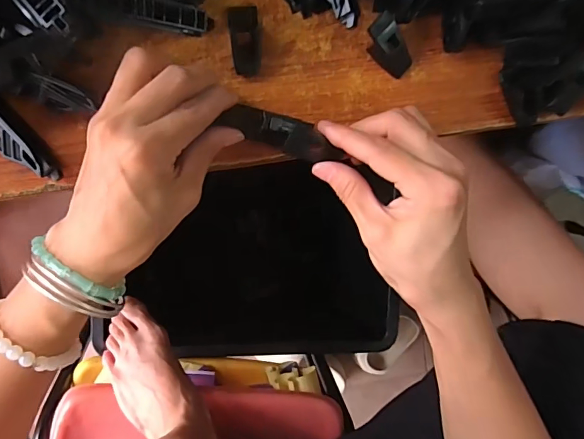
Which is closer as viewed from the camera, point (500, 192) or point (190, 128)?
point (190, 128)

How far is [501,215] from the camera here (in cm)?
45.4

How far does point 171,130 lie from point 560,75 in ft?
0.810

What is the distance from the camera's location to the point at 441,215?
228mm

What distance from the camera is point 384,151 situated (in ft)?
0.781

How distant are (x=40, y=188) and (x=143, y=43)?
10.9 cm

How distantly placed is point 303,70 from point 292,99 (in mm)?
20

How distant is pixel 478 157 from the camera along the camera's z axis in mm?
467

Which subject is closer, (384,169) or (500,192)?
(384,169)

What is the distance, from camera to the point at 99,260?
0.215 m

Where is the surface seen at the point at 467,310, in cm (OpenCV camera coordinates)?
(9.9, 5.1, 25.8)

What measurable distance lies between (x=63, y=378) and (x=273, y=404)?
0.273 metres

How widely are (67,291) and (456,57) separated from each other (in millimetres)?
281

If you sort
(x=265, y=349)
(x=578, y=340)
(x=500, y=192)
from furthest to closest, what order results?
(x=265, y=349), (x=500, y=192), (x=578, y=340)

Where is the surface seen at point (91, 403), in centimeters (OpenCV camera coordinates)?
(-22.5, 20.4, 46.0)

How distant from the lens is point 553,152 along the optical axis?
0.847 meters

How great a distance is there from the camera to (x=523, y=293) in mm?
447

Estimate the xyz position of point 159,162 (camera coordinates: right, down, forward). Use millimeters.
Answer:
(-65, -28, 201)

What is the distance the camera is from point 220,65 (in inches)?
10.28

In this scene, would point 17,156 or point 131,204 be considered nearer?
point 131,204

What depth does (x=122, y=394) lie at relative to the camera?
17.91 inches

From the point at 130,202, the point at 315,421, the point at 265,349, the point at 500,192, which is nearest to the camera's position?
the point at 130,202

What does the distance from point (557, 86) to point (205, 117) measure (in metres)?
0.228
